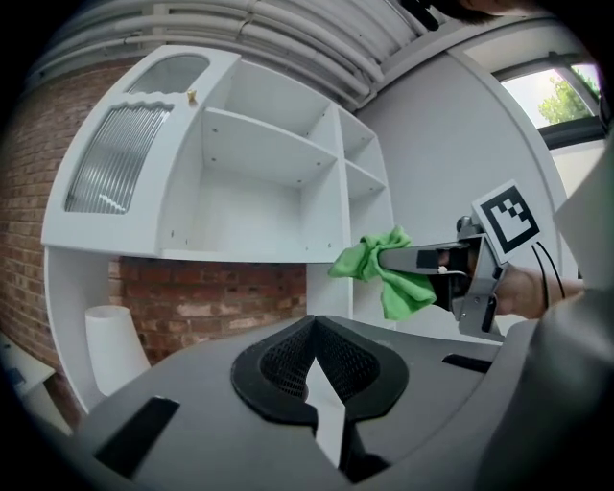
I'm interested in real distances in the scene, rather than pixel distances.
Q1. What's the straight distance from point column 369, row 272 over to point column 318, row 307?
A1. Around 32.8 centimetres, point to point.

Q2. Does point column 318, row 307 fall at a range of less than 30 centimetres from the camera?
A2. No

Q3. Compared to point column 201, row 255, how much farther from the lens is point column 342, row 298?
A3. Looks like 18.2 centimetres.

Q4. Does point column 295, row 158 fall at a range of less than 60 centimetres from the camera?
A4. Yes

